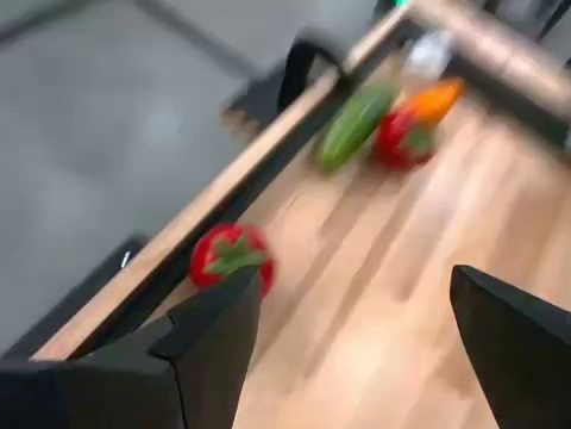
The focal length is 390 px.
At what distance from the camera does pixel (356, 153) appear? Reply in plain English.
Seen from the camera, pixel (356, 153) lies at a depth of 17.4 inches.
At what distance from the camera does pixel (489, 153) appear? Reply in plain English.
Seen from the camera, pixel (489, 153) lies at a depth of 18.9 inches.
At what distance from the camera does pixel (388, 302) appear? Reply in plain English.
Seen from the camera, pixel (388, 302) lies at a depth of 14.4 inches.
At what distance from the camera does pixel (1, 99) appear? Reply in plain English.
Seen from the camera, pixel (1, 99) lies at a depth of 54.9 inches.
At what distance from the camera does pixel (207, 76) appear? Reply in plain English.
Seen from the camera, pixel (207, 76) lies at a depth of 62.6 inches.
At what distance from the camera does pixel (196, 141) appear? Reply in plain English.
Seen from the camera, pixel (196, 141) lies at a depth of 56.7 inches.
